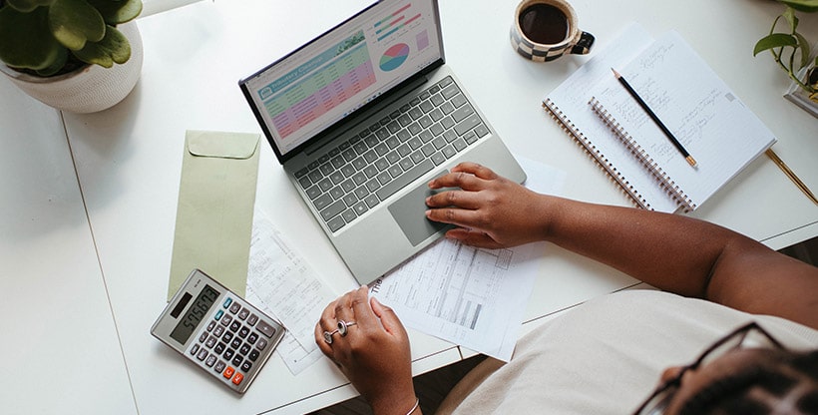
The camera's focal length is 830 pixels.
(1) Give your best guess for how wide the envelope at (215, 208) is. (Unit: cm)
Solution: 10.2 centimeters
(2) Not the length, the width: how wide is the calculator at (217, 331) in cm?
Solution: 10.9 centimeters
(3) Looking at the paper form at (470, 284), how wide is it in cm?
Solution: 17.7 centimeters
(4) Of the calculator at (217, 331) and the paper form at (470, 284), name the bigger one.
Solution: the paper form
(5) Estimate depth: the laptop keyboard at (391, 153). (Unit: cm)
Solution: 119.6 centimeters
